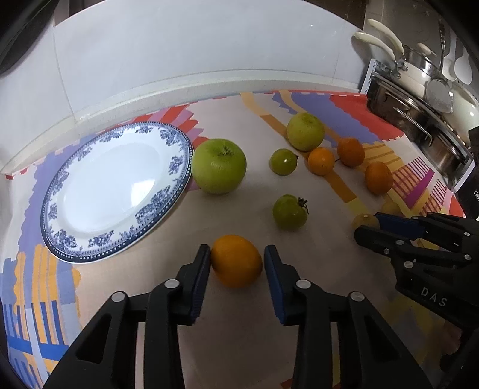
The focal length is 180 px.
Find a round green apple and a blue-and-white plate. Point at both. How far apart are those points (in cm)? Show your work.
Round green apple: pixel (218, 162), depth ≈ 14.1 cm
Blue-and-white plate: pixel (122, 181), depth ≈ 17.5 cm
Difference in the image plane ≈ 11.4 cm
Depth difference = 17.5 − 14.1 = 3.4 cm
Total distance = √(difference in the image plane² + depth difference²) = √(11.4² + 3.4²) = 11.9 cm
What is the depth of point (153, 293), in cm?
6.8
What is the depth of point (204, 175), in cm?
14.4
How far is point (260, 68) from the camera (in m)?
0.288
